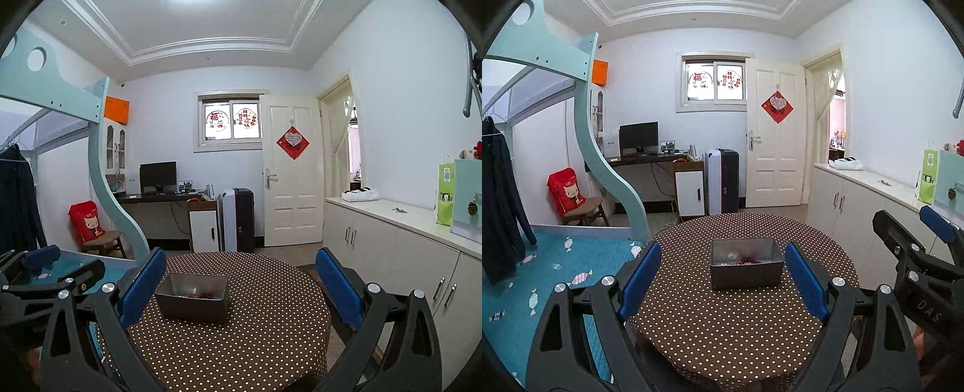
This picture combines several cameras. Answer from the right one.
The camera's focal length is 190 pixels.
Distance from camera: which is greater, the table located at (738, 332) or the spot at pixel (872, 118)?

The spot at pixel (872, 118), I'd say.

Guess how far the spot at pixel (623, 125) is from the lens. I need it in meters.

2.001 meters, roughly.

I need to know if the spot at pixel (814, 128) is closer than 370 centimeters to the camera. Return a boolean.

true

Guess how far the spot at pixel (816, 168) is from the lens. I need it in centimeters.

It's about 136.3 centimeters away.

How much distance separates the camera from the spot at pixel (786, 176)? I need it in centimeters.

Approximately 241.3 centimeters.

